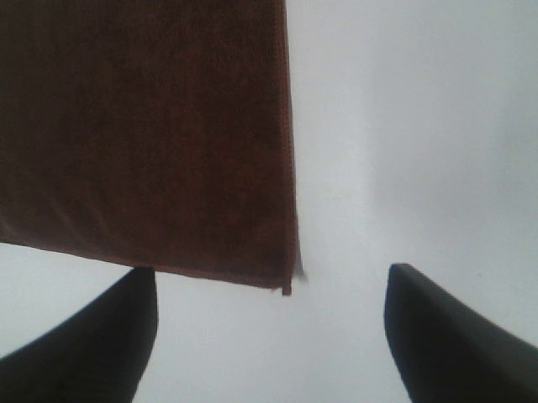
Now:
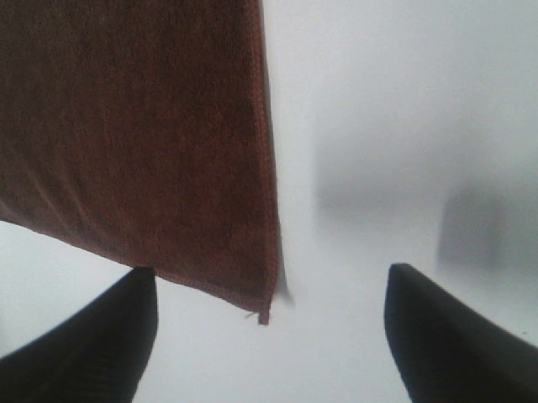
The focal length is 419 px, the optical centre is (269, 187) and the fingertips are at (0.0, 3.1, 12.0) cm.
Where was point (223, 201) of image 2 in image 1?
[249, 202]
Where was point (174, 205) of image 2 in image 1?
[202, 209]
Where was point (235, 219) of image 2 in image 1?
[259, 215]
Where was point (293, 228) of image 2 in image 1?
[309, 218]
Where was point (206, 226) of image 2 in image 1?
[231, 224]
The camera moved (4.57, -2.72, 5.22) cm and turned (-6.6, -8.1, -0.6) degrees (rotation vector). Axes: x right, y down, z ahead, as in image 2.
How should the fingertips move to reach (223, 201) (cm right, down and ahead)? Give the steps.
Match in image 1: (249, 202)
Lens distortion: small
With the camera's turn undone = (249, 202) rotated by (6.6, 8.1, 0.6) degrees = (309, 154)
Parallax in x = 309 - 223 = 86 px
Pixels from centre = 309 - 269 = 40 px
Depth = (focal length · move right - pixels from centre · move ahead) / parallax = (419 · 4.57 - 40 · 5.22) / 86 = (1914.83 - 208.8) / 86 = 1706.03 / 86 = 19.8 cm
Right of the camera = (x - centre x) · depth / focal length = (223 - 269) · 19.8 / 419 = -2.2 cm
Down from the camera = (y - centre y) · depth / focal length = (201 - 187) · 19.8 / 419 = 0.7 cm
From the fingertips = (right, down, depth) - fingertips = (-2.2, 0.7, 19.8) - (0.0, 3.1, 12.0) = (-2.2, -2.4, 7.8) cm
Between the fingers? no
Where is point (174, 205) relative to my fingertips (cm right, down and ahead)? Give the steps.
Match in image 1: (202, 209)
Lens distortion: small
With the camera's turn undone = (202, 209) rotated by (6.6, 8.1, 0.6) degrees = (262, 160)
Parallax in x = 262 - 174 = 88 px
Pixels from centre = 262 - 269 = -7 px
Depth = (focal length · move right - pixels from centre · move ahead) / parallax = (419 · 4.57 - (-7) · 5.22) / 88 = (1914.83 - (-36.54)) / 88 = 1951.37 / 88 = 22.2 cm
Right of the camera = (x - centre x) · depth / focal length = (174 - 269) · 22.2 / 419 = -5.0 cm
Down from the camera = (y - centre y) · depth / focal length = (205 - 187) · 22.2 / 419 = 1.0 cm
From the fingertips = (right, down, depth) - fingertips = (-5.0, 1.0, 22.2) - (0.0, 3.1, 12.0) = (-5.0, -2.1, 10.2) cm
Between the fingers? no
